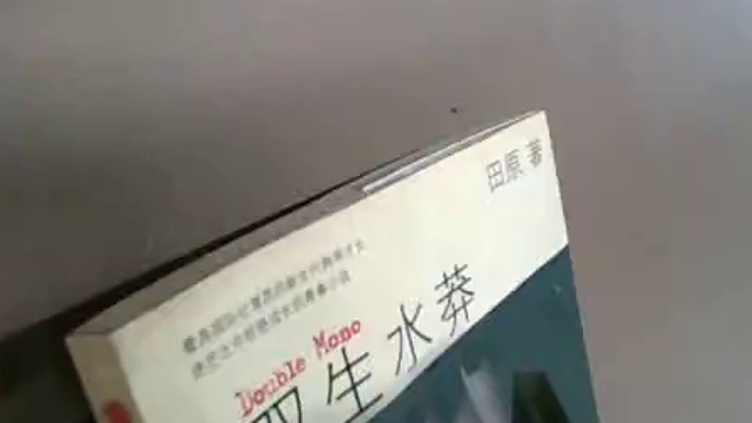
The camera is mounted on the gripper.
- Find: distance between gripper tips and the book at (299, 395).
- The book at (299, 395) lies roughly 0.017 meters from the fingertips.
